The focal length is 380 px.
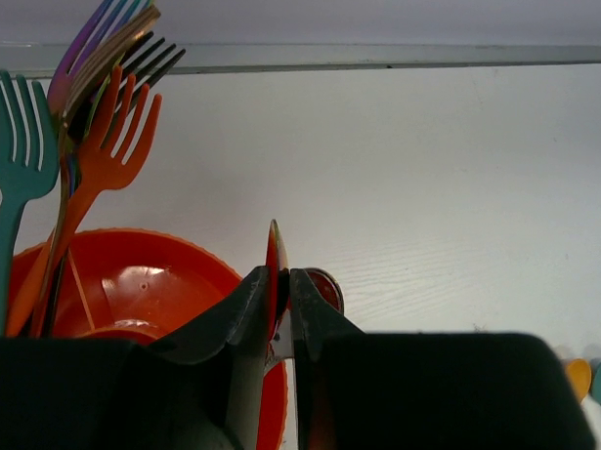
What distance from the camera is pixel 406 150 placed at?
1.152 feet

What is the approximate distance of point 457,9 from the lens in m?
0.35

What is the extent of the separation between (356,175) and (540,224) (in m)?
0.21

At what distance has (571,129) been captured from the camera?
435 millimetres

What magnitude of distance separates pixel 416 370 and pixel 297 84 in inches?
12.77

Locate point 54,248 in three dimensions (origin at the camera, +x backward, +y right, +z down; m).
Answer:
(-0.141, -0.093, 0.009)

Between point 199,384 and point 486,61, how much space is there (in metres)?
0.47

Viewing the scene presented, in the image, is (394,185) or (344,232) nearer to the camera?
(344,232)

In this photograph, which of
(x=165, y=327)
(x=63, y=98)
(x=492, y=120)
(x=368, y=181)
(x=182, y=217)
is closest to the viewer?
(x=63, y=98)

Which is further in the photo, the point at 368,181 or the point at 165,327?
the point at 368,181

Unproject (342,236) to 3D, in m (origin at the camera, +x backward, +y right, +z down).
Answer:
(-0.310, 0.034, 0.010)

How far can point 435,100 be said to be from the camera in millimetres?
377

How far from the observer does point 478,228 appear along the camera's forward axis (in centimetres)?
35.8

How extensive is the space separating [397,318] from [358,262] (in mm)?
56

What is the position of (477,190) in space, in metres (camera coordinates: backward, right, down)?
(-0.368, 0.170, -0.033)

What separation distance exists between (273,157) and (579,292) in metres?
0.33

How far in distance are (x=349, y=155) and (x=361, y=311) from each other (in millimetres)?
131

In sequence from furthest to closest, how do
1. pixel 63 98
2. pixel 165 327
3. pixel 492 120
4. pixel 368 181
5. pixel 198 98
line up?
pixel 492 120 > pixel 368 181 > pixel 198 98 > pixel 165 327 > pixel 63 98

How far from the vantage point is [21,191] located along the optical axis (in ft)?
0.45

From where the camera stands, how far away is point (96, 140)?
0.474 ft

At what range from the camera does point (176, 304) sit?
0.738 ft

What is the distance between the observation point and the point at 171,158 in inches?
10.96

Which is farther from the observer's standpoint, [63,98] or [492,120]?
[492,120]
